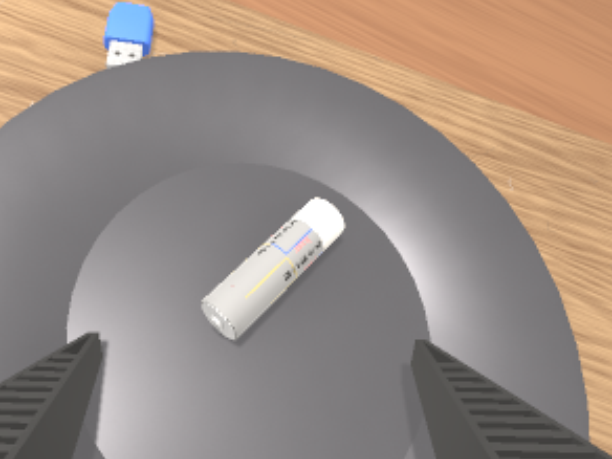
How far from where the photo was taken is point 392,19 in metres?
0.233

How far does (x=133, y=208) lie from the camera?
0.148 meters

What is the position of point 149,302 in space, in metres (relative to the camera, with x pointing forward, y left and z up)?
(0.138, 0.046, -0.021)

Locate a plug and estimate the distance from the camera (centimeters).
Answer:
(128, 34), 17.2 centimeters

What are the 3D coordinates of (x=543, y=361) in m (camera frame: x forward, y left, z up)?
(0.157, -0.069, -0.039)

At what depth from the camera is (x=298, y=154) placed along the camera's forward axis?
173 mm

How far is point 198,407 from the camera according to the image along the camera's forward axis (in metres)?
0.130

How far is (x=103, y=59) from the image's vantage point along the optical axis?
0.174m

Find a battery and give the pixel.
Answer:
(273, 269)

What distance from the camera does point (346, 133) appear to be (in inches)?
6.99

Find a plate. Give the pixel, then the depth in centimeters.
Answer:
[166, 225], 14.9 centimeters

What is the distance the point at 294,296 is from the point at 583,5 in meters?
0.251

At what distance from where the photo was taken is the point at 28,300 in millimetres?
124

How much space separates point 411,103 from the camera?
0.689 ft
